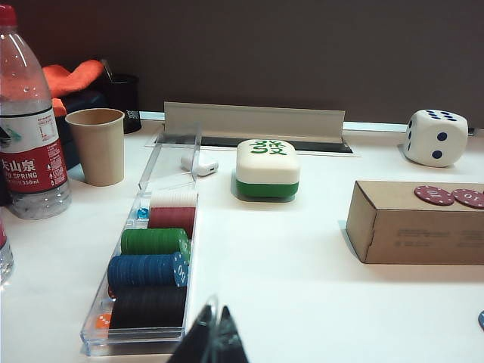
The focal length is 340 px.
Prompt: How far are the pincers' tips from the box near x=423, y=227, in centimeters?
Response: 31.7 cm

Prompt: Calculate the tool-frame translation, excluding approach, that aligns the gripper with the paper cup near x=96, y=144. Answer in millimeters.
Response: left by 196 mm, down by 98 mm

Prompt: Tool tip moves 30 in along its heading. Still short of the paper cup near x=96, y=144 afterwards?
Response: no

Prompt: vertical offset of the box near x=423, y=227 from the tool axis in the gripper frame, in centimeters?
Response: down by 13.0 cm

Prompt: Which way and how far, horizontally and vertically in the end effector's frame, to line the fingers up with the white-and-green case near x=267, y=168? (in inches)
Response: right by 1.2 in, down by 4.8 in

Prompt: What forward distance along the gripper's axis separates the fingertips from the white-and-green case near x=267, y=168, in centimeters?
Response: 33.8 cm

